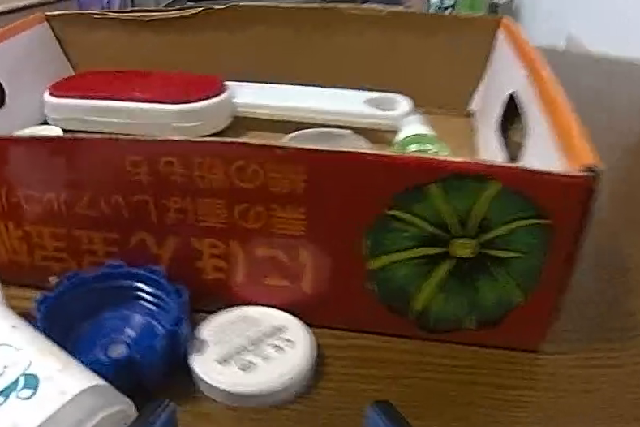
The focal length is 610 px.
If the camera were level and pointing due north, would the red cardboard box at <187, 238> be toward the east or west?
west
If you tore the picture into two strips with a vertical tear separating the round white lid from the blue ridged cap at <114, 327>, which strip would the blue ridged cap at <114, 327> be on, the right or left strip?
left
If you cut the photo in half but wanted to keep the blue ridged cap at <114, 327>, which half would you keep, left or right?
left
